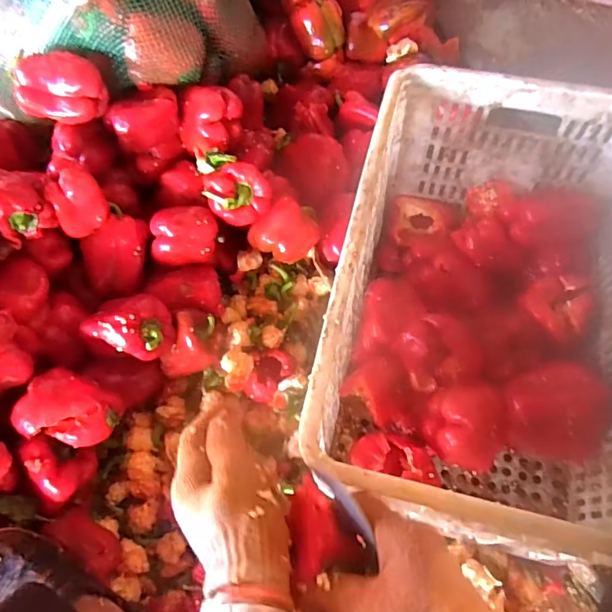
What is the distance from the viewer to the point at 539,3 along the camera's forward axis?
1.025 metres

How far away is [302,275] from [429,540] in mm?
549

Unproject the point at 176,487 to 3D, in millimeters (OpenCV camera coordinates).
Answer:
(-88, 124, 339)

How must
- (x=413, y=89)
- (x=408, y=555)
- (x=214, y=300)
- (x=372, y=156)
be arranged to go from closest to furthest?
(x=408, y=555), (x=372, y=156), (x=413, y=89), (x=214, y=300)

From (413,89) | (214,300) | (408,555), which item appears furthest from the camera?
(214,300)

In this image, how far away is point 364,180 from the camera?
0.548 meters

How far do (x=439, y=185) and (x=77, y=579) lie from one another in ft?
2.414

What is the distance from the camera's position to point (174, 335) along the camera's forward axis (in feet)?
2.251

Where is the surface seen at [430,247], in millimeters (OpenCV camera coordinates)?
(186, -88, 739)

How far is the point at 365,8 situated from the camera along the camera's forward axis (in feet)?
3.108

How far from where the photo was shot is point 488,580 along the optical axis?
1.974 ft

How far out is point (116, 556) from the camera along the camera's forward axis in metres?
0.614

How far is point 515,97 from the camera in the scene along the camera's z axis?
0.627 meters

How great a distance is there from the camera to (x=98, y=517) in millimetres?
669

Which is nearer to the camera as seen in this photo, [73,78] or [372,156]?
[372,156]

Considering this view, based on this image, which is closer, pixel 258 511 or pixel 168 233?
pixel 258 511

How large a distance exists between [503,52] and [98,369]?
933mm

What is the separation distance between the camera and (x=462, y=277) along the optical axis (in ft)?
2.318

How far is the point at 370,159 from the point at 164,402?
45.4 cm

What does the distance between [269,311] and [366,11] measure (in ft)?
2.008

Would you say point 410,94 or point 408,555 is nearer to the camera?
point 408,555

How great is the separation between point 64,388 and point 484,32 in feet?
3.275

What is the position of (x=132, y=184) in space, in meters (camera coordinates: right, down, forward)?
(-0.275, -0.193, 0.784)
